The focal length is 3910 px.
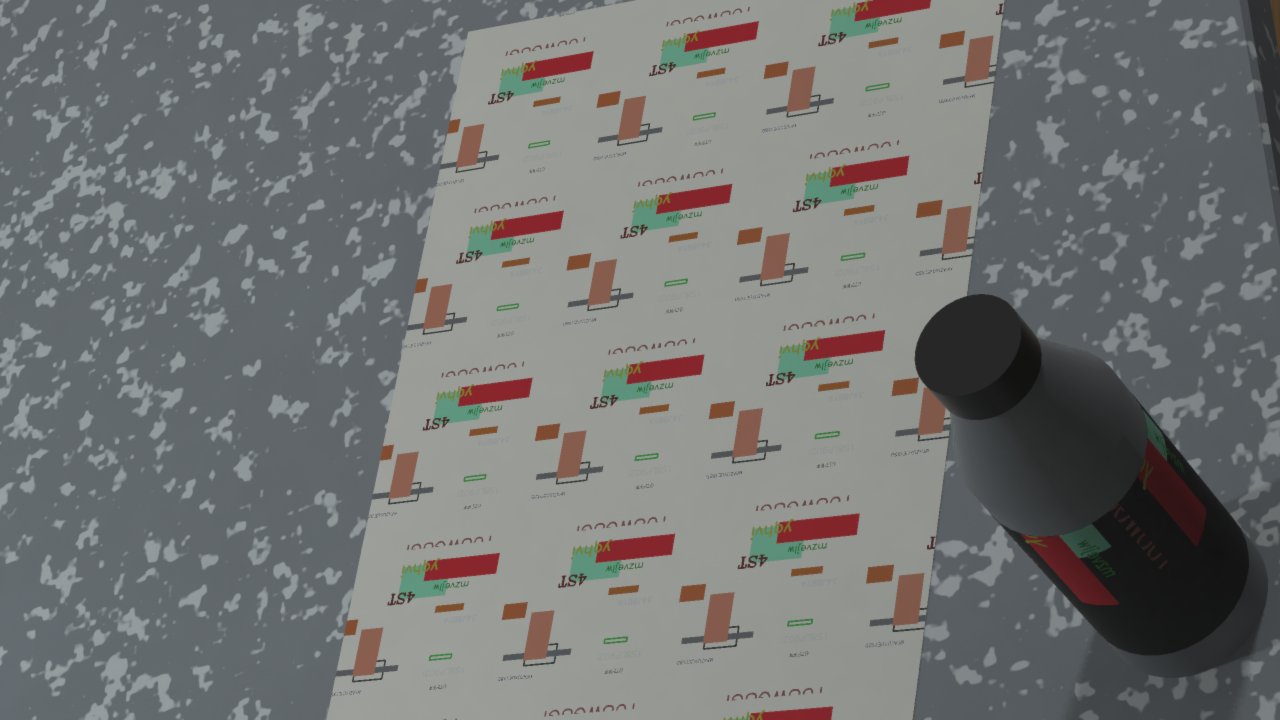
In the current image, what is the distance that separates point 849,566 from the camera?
3.852ft

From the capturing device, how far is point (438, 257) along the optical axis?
4.343 ft

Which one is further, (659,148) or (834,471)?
(659,148)

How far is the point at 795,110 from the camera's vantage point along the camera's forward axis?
1277 mm

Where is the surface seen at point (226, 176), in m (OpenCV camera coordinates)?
(-0.148, -0.066, 1.396)

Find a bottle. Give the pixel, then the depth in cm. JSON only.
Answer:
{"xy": [1092, 490], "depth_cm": 102.0}

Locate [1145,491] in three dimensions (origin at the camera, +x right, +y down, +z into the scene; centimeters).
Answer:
(13.4, 3.5, 103.4)

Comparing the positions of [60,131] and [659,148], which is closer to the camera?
[659,148]

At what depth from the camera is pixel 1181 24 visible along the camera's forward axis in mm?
1215

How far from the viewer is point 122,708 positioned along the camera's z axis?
1.292m

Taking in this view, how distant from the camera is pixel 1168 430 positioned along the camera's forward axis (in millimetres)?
1142

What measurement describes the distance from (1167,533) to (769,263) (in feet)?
0.780

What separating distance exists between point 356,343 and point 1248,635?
361mm

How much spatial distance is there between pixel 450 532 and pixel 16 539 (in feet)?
0.602

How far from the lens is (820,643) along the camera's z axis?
3.823 feet

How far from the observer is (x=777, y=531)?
1.194 meters

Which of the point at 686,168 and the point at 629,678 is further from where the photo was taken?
the point at 686,168

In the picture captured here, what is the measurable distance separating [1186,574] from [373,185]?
399 mm
